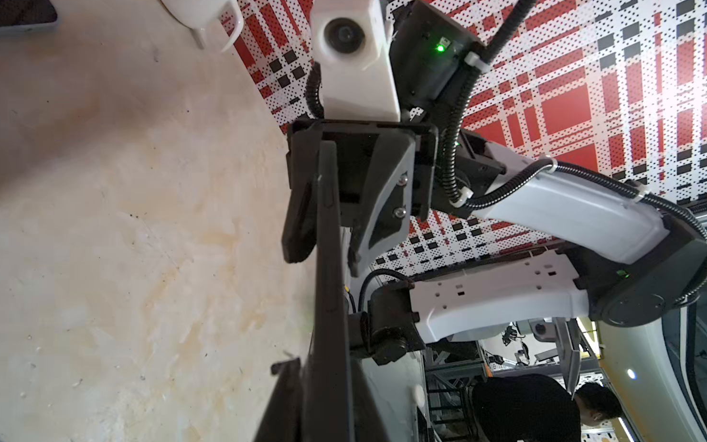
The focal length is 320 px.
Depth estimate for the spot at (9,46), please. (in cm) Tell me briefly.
20.0 cm or so.
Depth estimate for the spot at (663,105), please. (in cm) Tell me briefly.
59.5 cm or so.
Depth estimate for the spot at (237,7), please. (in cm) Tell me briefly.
39.0 cm or so.
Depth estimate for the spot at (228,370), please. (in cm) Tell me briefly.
31.9 cm or so.
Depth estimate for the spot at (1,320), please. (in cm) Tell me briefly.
16.8 cm or so.
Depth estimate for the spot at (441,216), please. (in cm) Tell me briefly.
75.6 cm or so.
